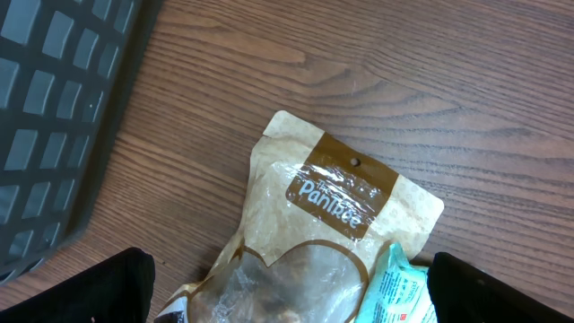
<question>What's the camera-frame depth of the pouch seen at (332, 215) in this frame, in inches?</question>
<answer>8.8 inches</answer>
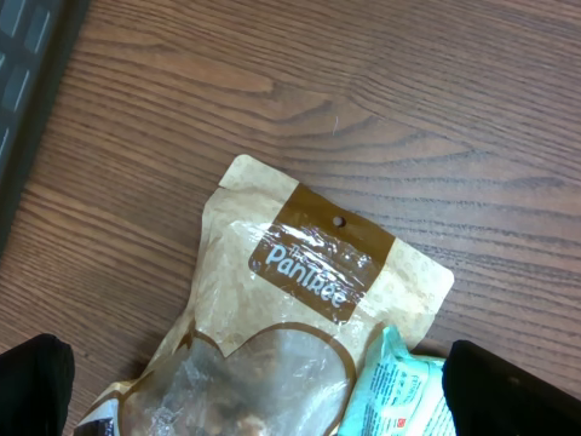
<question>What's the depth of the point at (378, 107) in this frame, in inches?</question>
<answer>10.1 inches</answer>
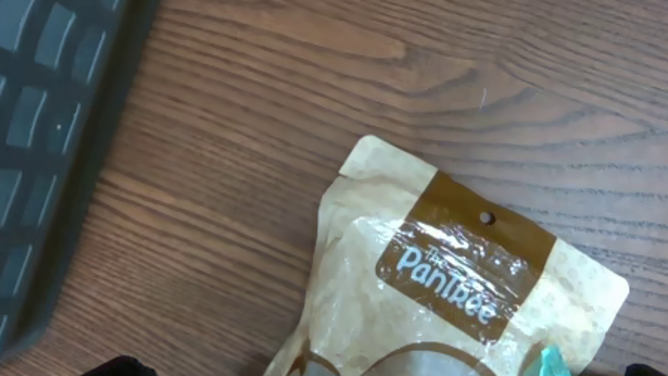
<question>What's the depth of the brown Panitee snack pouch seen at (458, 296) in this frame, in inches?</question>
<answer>8.9 inches</answer>
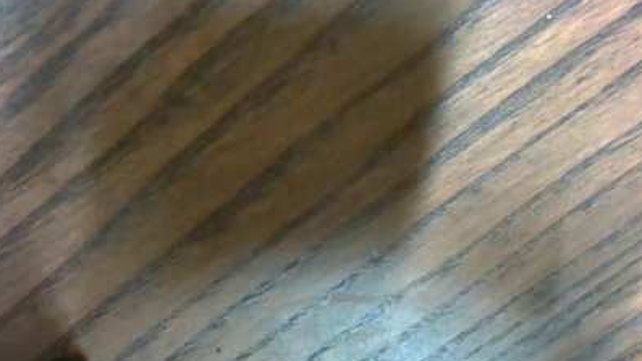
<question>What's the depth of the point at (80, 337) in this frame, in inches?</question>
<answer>3.8 inches</answer>
